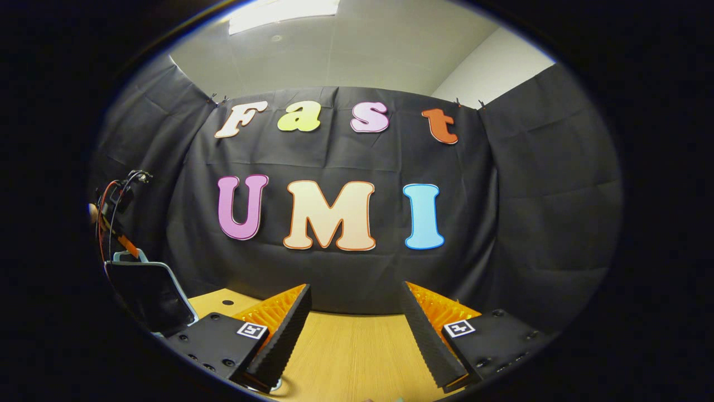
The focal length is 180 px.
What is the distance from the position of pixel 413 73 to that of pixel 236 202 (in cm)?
241.3

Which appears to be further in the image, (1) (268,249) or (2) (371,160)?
(2) (371,160)

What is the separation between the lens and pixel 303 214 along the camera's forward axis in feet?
2.23

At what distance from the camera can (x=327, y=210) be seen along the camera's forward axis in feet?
2.29

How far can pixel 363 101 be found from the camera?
840 mm

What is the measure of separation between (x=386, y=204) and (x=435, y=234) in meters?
0.27

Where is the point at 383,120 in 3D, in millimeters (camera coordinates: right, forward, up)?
(133, 814, 492)

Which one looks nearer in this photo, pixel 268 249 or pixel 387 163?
pixel 268 249

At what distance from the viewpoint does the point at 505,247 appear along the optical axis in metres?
0.68

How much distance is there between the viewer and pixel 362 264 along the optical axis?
26.37 inches

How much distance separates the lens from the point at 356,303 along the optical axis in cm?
63.7

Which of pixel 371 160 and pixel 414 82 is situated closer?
pixel 371 160

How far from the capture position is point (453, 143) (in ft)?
2.69

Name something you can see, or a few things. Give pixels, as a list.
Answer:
- raised lid [147, 293]

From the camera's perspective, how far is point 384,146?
30.98 inches

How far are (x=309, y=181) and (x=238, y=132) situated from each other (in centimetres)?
56.9

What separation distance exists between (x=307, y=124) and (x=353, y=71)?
5.505ft

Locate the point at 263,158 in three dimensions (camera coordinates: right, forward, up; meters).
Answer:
(-0.433, 0.715, 0.242)
